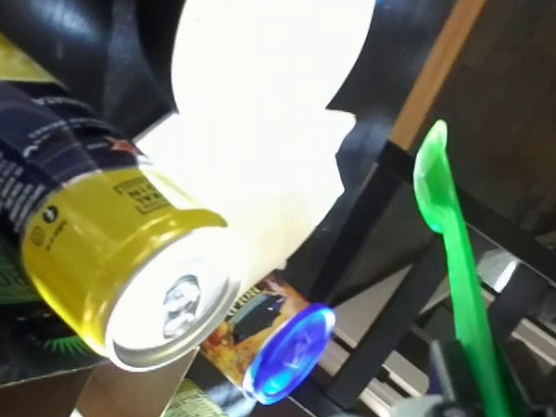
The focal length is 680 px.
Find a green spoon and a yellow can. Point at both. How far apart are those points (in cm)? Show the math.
Green spoon: pixel (468, 318), depth ~ 16.6 cm
Yellow can: pixel (134, 267), depth ~ 18.8 cm
Gap in the image plane ~ 9.0 cm
Depth gap = 18.8 - 16.6 = 2.2 cm
Total distance = sqrt(gap in the image plane**2 + depth gap**2) = sqrt(9.0**2 + 2.2**2) = 9.3 cm
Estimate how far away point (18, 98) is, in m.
0.216
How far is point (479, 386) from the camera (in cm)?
14.7
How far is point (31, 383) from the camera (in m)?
0.236
